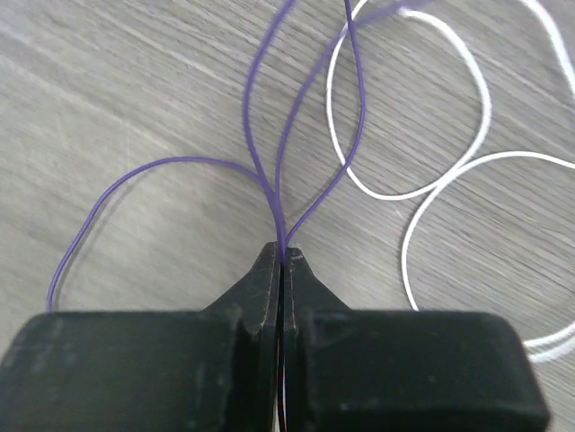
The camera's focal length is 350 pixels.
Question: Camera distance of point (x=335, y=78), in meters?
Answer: Roughly 0.154 meters.

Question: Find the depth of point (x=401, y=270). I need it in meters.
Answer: Roughly 0.165 meters from the viewpoint.

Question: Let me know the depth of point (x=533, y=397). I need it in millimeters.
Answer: About 30 millimeters from the camera.

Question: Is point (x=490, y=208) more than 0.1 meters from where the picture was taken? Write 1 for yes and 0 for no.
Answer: 1

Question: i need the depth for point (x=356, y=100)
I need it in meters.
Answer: Close to 0.155 meters.

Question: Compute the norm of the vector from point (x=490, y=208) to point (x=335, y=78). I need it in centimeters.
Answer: That's roughly 9.4 centimeters.

